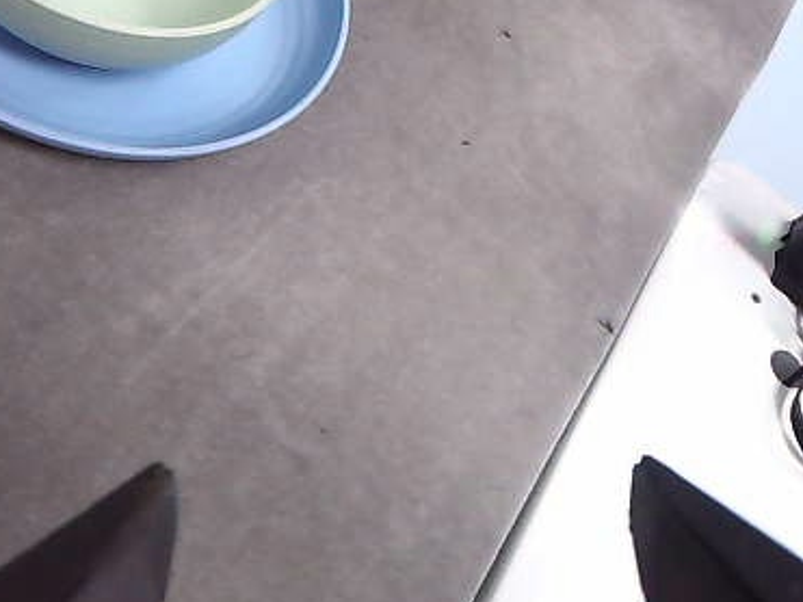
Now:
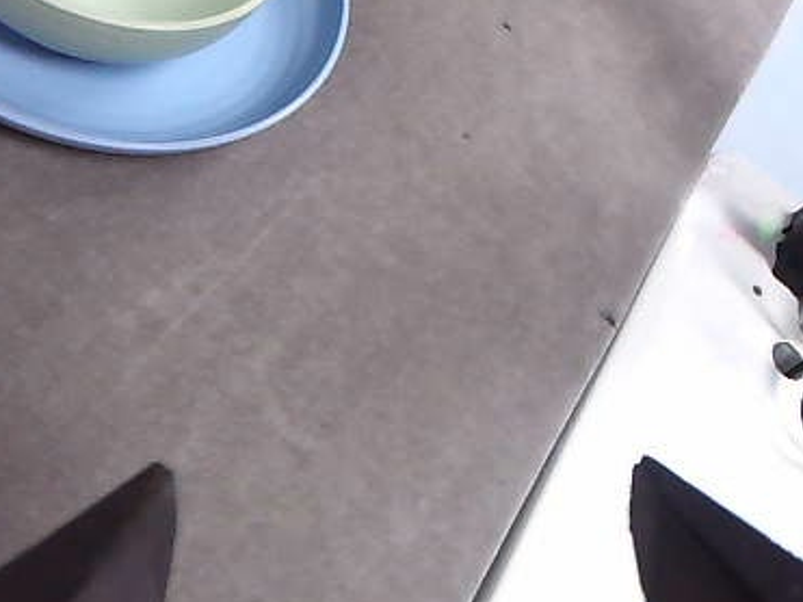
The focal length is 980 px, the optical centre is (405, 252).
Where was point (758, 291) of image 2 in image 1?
[756, 298]
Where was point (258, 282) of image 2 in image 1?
[258, 287]
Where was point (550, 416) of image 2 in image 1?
[549, 422]
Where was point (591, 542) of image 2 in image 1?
[590, 548]
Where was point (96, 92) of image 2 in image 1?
[97, 97]
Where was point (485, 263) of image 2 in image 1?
[484, 269]
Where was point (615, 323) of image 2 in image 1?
[614, 330]
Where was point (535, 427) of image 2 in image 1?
[534, 433]
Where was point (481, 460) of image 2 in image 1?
[480, 465]
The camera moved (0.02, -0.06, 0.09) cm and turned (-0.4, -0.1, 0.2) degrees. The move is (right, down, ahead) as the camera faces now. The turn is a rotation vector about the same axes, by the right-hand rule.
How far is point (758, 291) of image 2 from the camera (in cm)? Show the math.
In image 1: (756, 298)
Lens distortion: small
With the camera's turn undone = (756, 298) rotated by (0.4, 0.1, -0.2) degrees = (758, 290)
Parallax in y = 290 - 291 = -1 px, too small to triangulate
Estimated depth ≈ 49.7 cm
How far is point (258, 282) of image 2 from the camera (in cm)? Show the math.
In image 1: (258, 287)
Lens distortion: small
With the camera's turn undone = (258, 287) rotated by (0.4, 0.1, -0.2) degrees = (260, 281)
Parallax in x = 260 - 258 = 2 px, too small to triangulate
Estimated depth ≈ 37.3 cm
